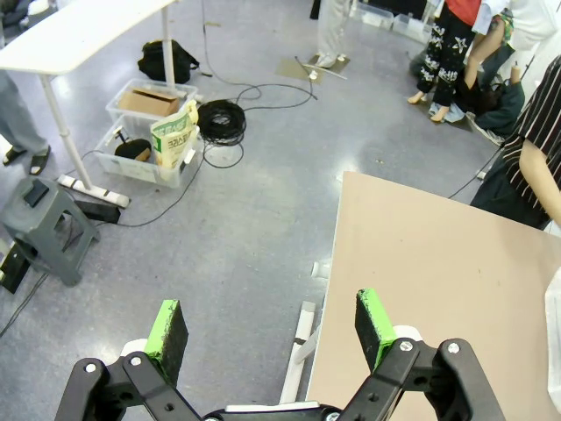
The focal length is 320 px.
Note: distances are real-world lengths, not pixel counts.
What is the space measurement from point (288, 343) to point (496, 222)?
99.4 centimetres

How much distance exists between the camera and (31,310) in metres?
1.21

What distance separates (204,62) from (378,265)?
2.53 metres

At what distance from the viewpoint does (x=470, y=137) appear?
2340 millimetres

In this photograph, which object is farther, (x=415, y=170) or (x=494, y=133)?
(x=494, y=133)

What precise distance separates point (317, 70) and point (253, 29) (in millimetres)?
987

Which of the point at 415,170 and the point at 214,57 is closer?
the point at 415,170

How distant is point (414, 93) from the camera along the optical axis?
8.468 ft

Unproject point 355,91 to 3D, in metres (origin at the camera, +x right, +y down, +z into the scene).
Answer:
(0.619, -1.014, 2.438)

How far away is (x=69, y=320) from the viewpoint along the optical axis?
1.23 m

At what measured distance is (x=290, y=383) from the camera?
118.7cm

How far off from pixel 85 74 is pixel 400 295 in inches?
120.25

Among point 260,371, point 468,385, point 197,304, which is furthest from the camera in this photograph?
point 197,304

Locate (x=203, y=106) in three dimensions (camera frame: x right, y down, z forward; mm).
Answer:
(-523, -741, 2050)

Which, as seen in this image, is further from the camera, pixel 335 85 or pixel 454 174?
pixel 335 85

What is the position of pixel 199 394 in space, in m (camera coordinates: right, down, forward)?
(-0.336, 0.744, 1.147)

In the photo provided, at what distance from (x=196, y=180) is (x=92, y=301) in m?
0.88

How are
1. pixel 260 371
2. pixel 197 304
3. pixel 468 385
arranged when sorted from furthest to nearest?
pixel 197 304 → pixel 260 371 → pixel 468 385

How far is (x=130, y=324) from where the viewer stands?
4.189 ft

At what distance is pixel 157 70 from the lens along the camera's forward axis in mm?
2047

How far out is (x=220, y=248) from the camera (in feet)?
5.07

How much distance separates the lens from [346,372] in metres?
0.44

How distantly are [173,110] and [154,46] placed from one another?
684 mm
